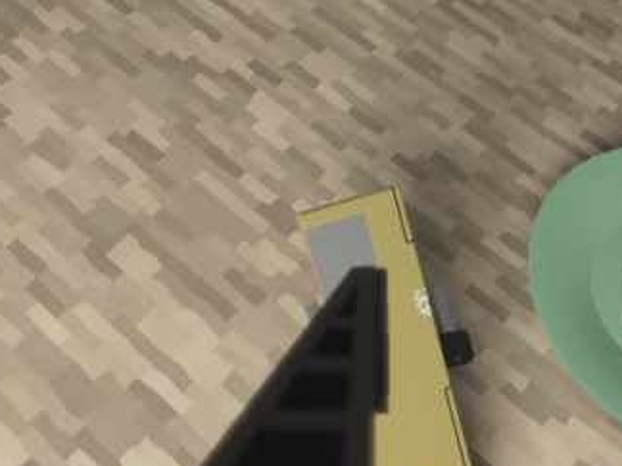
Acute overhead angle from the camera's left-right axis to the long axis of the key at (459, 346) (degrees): 81°
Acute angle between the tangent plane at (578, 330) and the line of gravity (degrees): 70°
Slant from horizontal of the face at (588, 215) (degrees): 21°
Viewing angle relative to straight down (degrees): 27°
